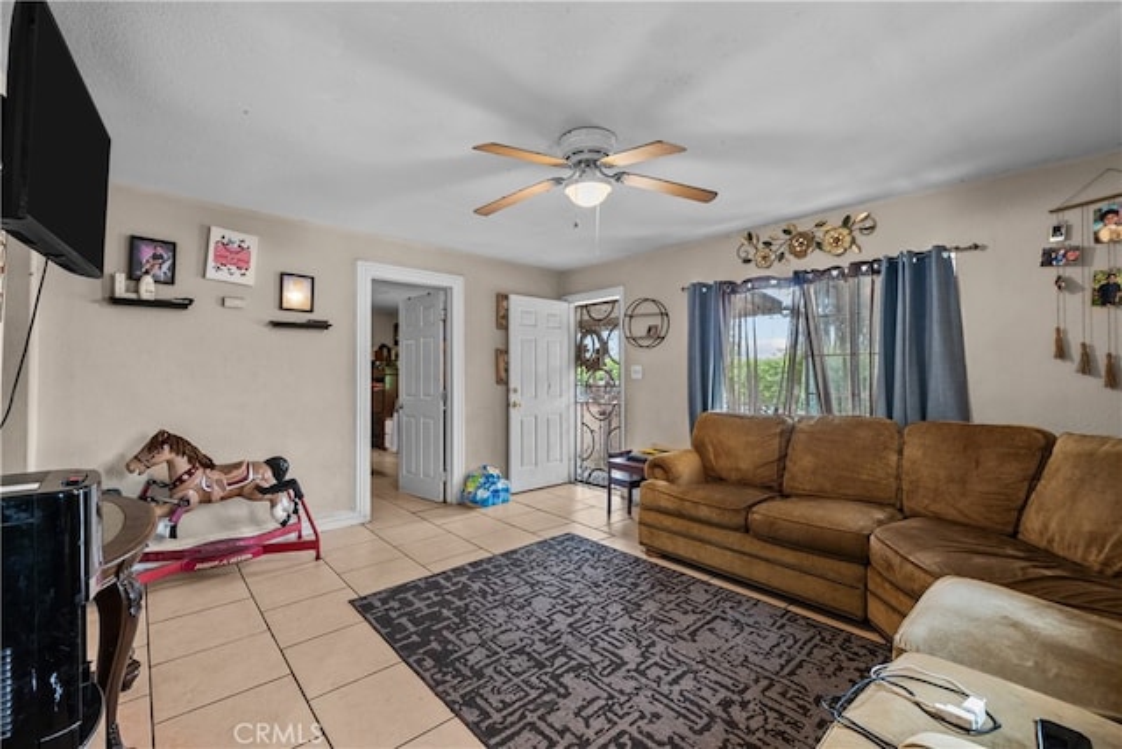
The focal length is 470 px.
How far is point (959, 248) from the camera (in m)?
2.94
